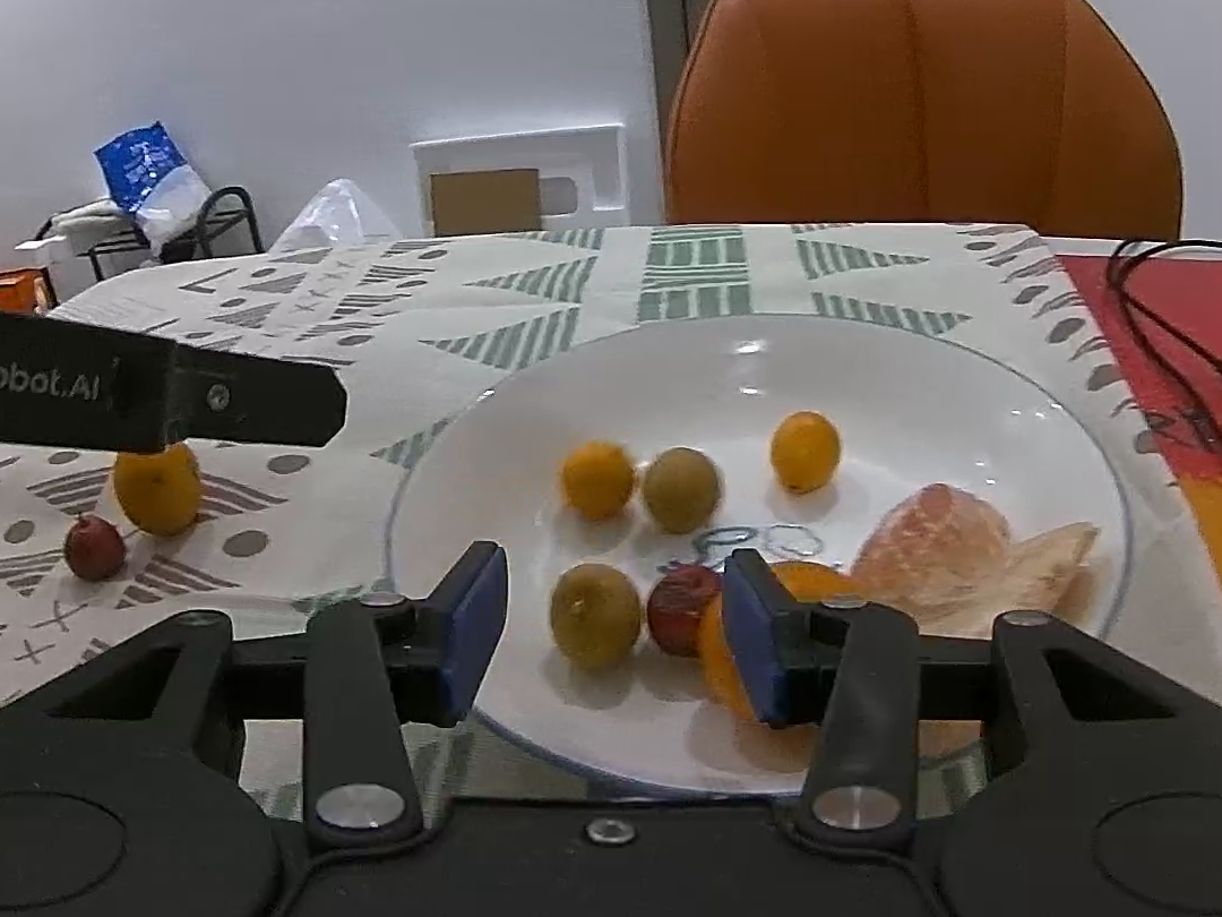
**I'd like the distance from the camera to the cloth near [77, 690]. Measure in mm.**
I'd say 68 mm.

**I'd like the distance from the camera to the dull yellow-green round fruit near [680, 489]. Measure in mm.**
I'd say 257 mm.

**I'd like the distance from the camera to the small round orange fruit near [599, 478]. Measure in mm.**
I'd say 258 mm.

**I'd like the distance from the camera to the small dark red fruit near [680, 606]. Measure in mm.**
I'd say 210 mm.

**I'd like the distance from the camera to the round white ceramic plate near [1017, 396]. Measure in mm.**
I'd say 256 mm.

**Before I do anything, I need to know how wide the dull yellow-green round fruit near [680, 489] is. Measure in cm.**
Somewhere near 2.6 cm.

